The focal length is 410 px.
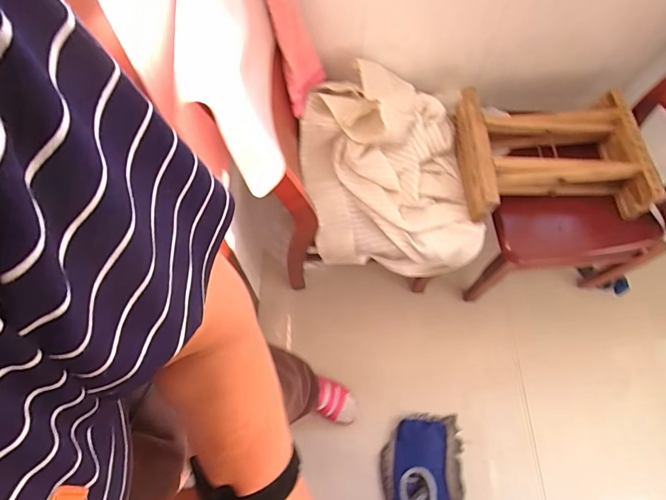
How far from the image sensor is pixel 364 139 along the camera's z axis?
0.840m

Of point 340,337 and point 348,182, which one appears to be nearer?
point 348,182

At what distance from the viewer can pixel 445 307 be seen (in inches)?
48.41

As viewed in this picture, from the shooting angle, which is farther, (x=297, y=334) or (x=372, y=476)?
(x=297, y=334)

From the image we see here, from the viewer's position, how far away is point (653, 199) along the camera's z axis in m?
0.839

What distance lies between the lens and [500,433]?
42.84 inches

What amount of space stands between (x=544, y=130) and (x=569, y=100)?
249 millimetres

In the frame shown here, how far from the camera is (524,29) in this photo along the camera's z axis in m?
0.941

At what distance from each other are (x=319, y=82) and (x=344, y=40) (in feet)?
0.714

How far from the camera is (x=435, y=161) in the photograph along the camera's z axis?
920 millimetres

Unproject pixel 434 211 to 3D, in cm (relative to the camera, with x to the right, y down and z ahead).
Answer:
(21.7, -8.3, 87.0)

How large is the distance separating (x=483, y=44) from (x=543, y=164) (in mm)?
351

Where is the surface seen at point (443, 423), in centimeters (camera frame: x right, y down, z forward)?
(28.6, 44.9, 105.8)

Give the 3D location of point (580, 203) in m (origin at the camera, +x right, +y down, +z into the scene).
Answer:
(0.559, -0.104, 0.921)

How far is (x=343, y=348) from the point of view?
4.010 feet

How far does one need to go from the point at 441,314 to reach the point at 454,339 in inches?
3.26

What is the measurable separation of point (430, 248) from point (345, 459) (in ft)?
1.933

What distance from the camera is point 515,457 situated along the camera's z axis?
105.3 centimetres

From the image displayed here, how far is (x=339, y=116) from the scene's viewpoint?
0.840 metres

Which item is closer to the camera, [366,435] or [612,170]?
[612,170]

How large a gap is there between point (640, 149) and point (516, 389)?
665mm
